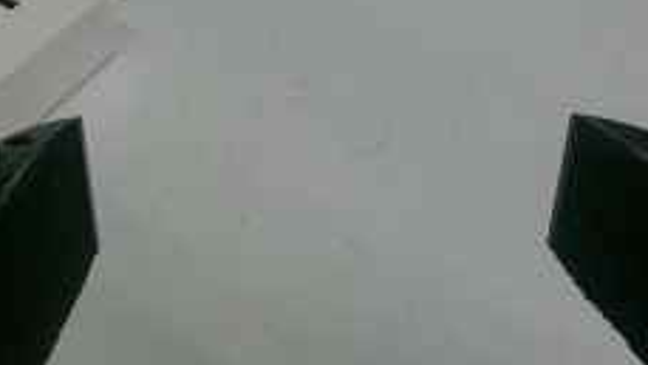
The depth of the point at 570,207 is 0.108 m.
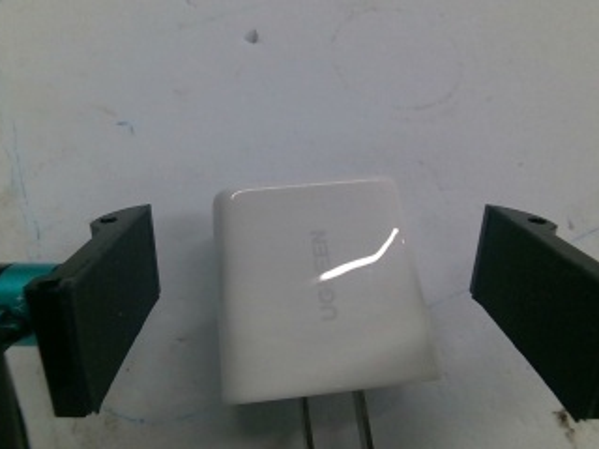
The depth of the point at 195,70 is 0.143 m.
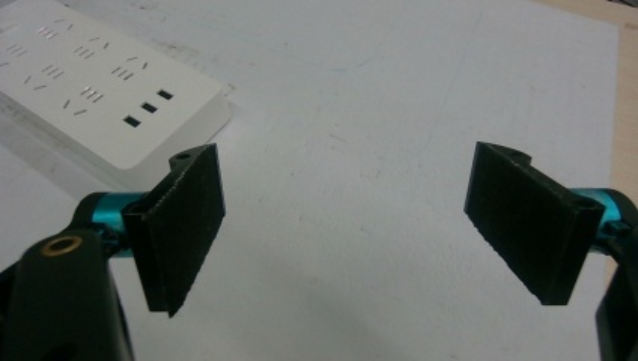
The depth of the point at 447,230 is 0.195 m.
